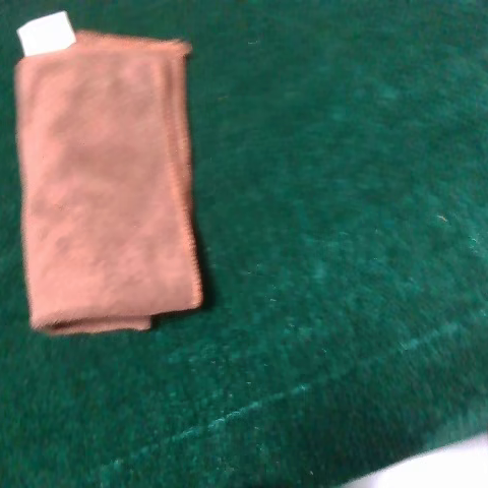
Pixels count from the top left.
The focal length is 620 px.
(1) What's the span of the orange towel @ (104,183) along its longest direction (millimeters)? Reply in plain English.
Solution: Looks like 176 millimeters.
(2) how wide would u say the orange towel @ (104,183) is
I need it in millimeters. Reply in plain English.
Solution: Somewhere near 100 millimeters.
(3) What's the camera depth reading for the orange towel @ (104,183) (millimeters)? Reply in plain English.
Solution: I'd say 354 millimeters.
